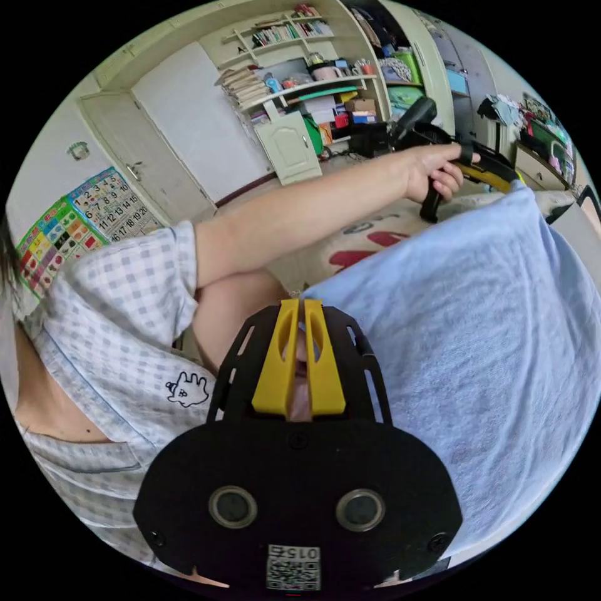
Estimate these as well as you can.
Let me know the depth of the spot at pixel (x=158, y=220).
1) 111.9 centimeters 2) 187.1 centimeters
1) 111.9 centimeters
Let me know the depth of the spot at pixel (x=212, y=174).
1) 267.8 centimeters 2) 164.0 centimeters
2) 164.0 centimeters
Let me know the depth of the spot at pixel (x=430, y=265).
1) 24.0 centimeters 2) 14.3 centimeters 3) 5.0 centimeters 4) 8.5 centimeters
2) 14.3 centimeters
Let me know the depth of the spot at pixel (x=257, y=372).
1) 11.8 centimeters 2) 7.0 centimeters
2) 7.0 centimeters
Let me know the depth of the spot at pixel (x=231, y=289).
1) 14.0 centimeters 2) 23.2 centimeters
2) 23.2 centimeters
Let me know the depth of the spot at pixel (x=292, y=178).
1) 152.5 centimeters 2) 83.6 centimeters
1) 152.5 centimeters
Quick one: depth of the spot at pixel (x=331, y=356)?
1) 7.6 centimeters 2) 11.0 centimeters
1) 7.6 centimeters
